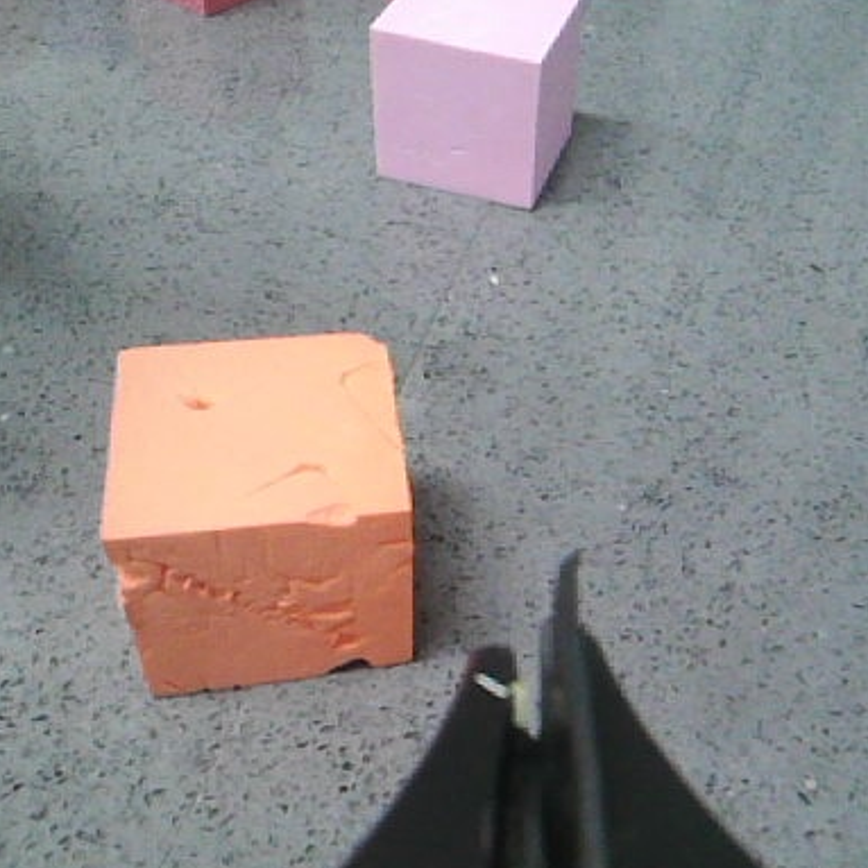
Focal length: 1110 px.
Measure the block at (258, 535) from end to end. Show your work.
True size: about 8.1 cm
Opposite edges: (242, 341), (270, 680)
Size in pixels = sqrt((270 - 242)^2 + (680 - 341)^2) = 340 px
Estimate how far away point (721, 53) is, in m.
0.525
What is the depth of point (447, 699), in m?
0.272
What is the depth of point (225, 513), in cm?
23.3
